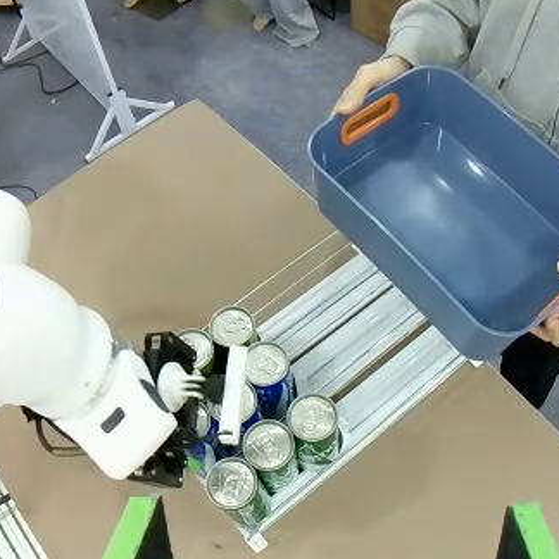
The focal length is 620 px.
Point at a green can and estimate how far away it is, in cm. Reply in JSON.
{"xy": [313, 413], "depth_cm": 62.4}
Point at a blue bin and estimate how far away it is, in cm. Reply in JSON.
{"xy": [463, 206], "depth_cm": 66.4}
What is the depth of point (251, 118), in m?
2.159
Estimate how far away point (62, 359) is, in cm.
38.4
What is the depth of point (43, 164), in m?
2.118
